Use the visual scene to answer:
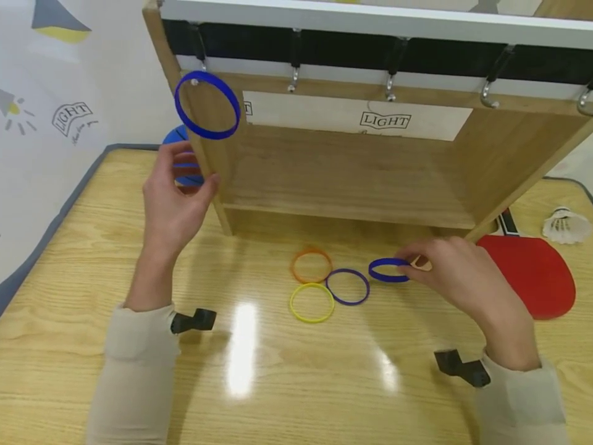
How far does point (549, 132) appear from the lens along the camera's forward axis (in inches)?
12.81

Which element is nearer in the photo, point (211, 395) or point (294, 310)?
point (211, 395)

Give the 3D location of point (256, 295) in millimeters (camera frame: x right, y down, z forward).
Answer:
(-61, 125, 477)

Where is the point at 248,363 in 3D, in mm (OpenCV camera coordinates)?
(-65, 214, 425)

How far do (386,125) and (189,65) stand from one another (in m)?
0.41

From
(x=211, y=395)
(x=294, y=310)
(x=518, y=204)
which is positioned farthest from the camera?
(x=518, y=204)

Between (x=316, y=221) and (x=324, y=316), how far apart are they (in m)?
0.19

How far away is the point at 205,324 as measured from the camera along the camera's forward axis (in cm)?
37.6

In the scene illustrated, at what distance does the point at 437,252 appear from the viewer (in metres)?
0.34

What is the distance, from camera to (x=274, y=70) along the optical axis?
264 mm

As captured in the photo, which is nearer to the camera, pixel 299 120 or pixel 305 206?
pixel 305 206

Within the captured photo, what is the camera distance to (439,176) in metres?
0.49

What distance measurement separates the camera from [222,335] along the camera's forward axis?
1.462 ft

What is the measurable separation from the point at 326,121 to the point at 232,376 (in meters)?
0.49

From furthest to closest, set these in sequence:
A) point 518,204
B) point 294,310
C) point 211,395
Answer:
point 518,204 > point 294,310 > point 211,395

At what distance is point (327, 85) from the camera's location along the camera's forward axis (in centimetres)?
27.5

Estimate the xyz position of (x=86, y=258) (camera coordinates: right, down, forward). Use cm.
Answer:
(-34.7, 6.6, 51.3)

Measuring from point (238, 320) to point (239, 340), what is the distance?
31 mm

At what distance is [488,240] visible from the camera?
51.2 cm

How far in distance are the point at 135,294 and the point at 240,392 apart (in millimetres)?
202

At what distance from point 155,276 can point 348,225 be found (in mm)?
344

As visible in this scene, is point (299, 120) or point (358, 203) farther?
point (299, 120)

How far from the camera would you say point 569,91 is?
0.25 meters
